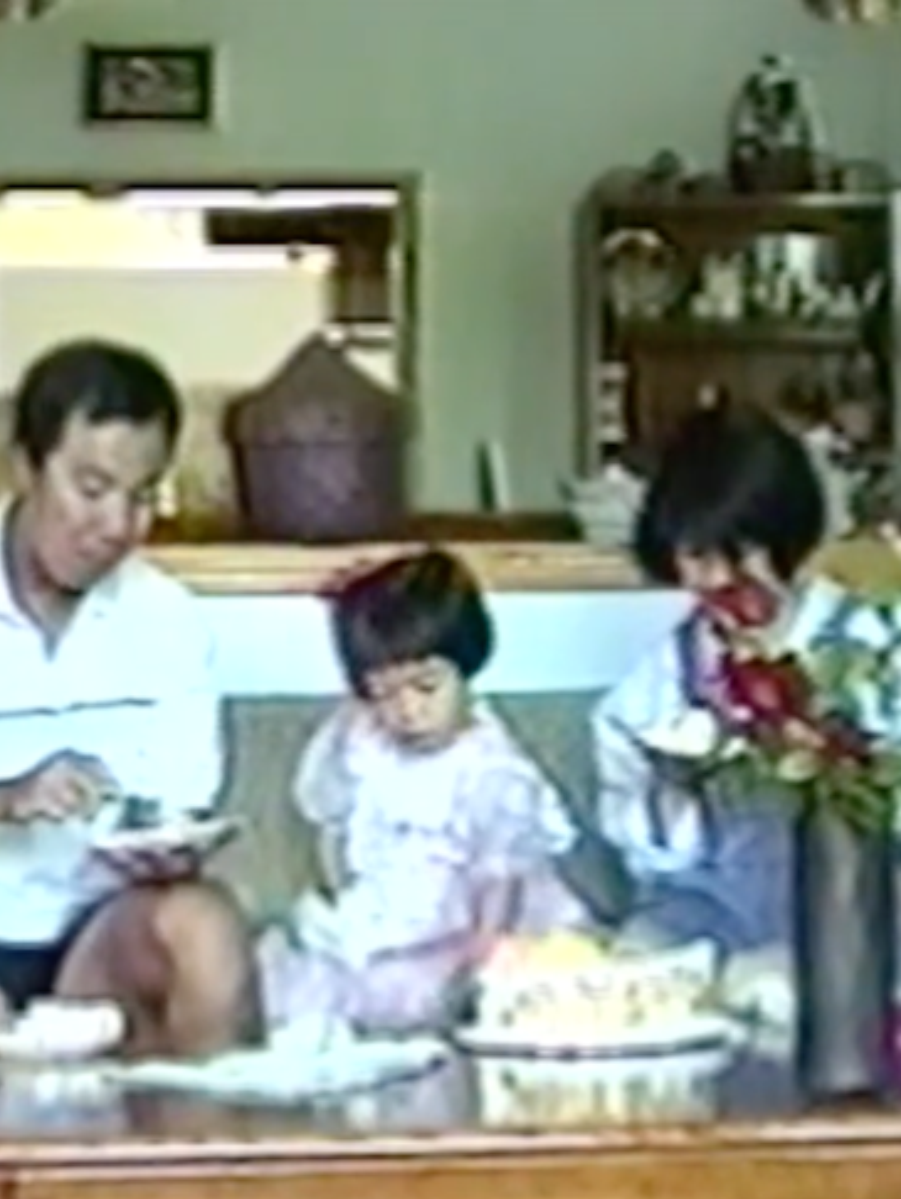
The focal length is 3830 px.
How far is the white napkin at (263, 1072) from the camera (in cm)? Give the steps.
Opposite edges: (114, 1080), (454, 1053)
Actual size ≈ 28.4 cm
Size in the image = √((454 − 114)² + (1080 − 1053)²) = 341 px
Distance from the camera = focal length × actual size ÷ size in the image = 3830 × 28.4 ÷ 341 = 319.0 cm
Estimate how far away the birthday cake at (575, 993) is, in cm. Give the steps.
Opposite edges: (478, 984), (714, 993)
Actual size ≈ 20.1 cm
Size in the image = √((714 − 478)² + (993 − 984)²) = 236 px
Distance from the camera = focal length × actual size ÷ size in the image = 3830 × 20.1 ÷ 236 = 326.2 cm
